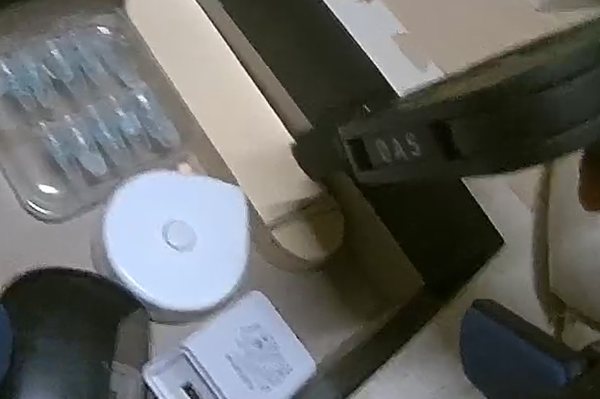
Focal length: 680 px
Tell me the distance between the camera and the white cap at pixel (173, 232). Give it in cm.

~23.0cm

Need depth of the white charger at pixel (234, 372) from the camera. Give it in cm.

~20.1cm

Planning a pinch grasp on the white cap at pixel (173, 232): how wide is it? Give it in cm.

~5.2cm

